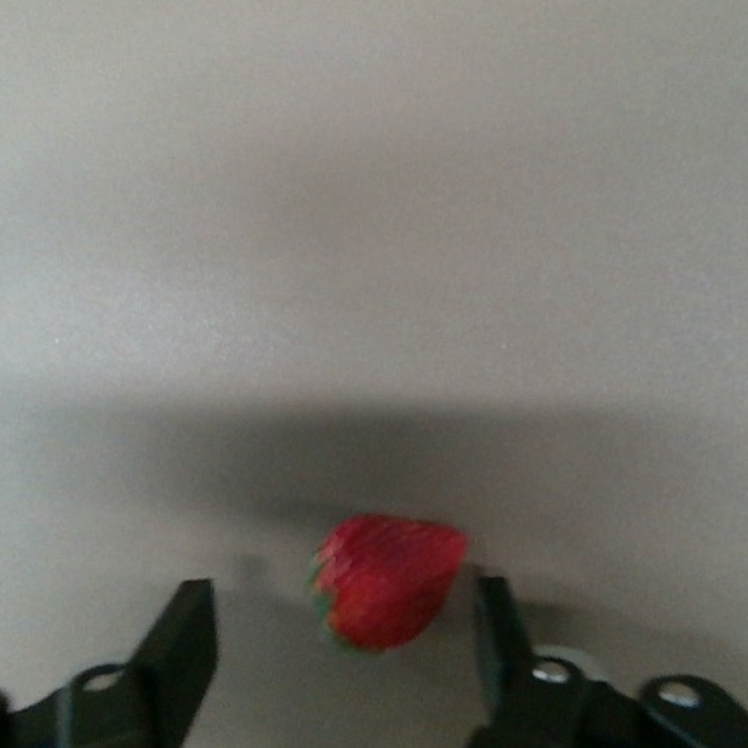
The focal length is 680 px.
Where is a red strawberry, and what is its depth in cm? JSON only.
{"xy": [387, 569], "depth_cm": 15.6}
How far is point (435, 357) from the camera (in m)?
0.172
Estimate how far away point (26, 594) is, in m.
0.226
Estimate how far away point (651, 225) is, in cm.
15.3
